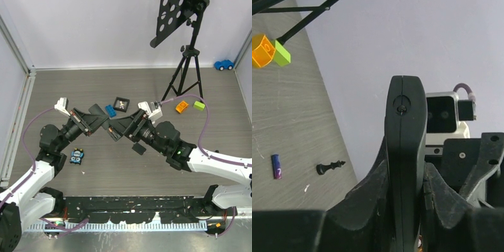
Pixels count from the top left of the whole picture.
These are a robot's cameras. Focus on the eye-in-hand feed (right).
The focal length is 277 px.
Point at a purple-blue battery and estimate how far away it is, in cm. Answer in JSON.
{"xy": [277, 166], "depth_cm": 46.9}
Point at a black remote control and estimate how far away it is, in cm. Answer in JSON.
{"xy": [405, 126], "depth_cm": 8.8}
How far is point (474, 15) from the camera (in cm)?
78.7
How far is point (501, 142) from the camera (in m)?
0.242
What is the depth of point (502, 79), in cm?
81.1
